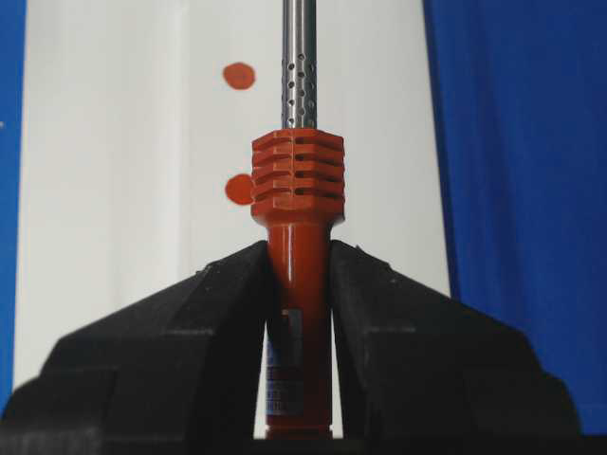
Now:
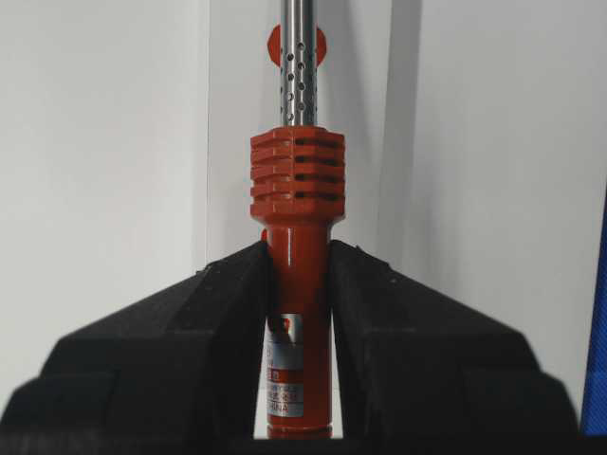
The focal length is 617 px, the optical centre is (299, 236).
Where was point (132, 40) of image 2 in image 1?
[169, 200]
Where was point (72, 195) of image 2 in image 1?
[123, 299]
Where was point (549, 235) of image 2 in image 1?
hidden
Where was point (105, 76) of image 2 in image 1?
[151, 222]
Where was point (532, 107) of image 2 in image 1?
[424, 235]
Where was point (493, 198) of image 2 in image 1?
hidden
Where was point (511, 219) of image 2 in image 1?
hidden
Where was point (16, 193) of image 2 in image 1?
[84, 299]
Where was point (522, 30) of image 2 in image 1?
[412, 190]
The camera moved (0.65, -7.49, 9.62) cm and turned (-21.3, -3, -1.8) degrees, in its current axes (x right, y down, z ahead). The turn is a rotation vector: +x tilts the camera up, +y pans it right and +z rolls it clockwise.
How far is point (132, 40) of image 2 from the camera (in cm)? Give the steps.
Same point in image 1: (169, 200)
Lens distortion: small
With the camera's turn undone = (169, 200) rotated by (21.3, 3, 1.8) degrees = (197, -49)
Parallax in y = -49 − 40 = -89 px
Pixels from centre = -49 − 236 = -285 px
Depth = (focal length × move down − pixels from centre × move ahead) ÷ parallax = (617 × (-7.49) − (-285) × 9.62) ÷ (-89) = (-4621.33 − (-2741.7)) ÷ (-89) = -1879.63 ÷ (-89) = 21.1 cm
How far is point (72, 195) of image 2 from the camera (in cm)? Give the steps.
Same point in image 1: (123, 299)
Lens distortion: small
With the camera's turn undone = (123, 299) rotated by (21.3, 3, 1.8) degrees = (154, 61)
Parallax in y = 61 − 195 = -134 px
Pixels from centre = 61 − 236 = -175 px
Depth = (focal length × move down − pixels from centre × move ahead) ÷ parallax = (617 × (-7.49) − (-175) × 9.62) ÷ (-134) = (-4621.33 − (-1683.5)) ÷ (-134) = -2937.83 ÷ (-134) = 21.9 cm
